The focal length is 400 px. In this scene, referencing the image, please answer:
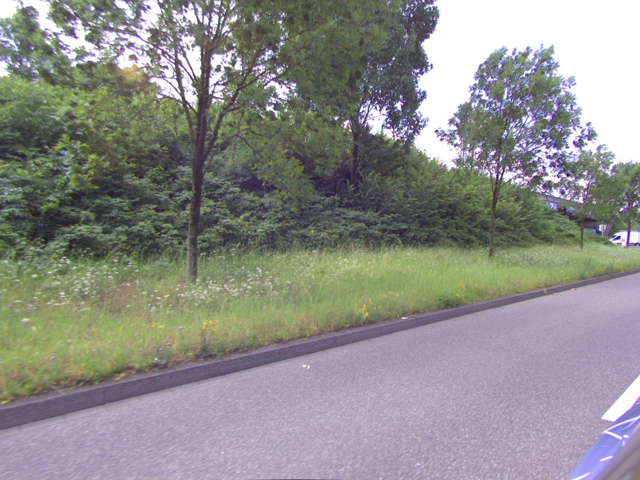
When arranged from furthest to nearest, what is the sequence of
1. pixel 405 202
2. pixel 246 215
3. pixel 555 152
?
1. pixel 405 202
2. pixel 555 152
3. pixel 246 215

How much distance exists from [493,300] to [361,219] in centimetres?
942

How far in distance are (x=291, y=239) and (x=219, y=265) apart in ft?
14.8

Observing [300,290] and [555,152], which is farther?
[555,152]

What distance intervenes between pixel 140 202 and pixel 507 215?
2246 cm

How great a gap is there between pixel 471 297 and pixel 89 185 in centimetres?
1089

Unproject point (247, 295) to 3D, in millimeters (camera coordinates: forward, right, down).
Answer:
(7445, -1375, 1008)

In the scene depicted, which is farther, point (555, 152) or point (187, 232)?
point (555, 152)

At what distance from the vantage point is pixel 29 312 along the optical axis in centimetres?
584

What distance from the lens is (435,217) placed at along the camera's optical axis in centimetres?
2076

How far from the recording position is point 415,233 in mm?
19094

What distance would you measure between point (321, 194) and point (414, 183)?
582 centimetres

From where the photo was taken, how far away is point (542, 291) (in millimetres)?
10988

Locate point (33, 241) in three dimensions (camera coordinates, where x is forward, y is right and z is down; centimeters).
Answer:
(857, -644, 2)

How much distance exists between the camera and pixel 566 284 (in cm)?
1234

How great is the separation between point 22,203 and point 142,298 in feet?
15.3

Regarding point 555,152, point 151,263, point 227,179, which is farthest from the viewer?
point 555,152

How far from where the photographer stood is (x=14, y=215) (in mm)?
8791

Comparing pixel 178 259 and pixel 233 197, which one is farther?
pixel 233 197

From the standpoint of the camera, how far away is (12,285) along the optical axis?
6.57 m

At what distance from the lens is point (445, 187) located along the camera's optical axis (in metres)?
22.6

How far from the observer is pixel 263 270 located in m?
9.92

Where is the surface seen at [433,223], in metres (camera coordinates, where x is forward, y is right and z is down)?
(20.97, 5.83, -0.81)
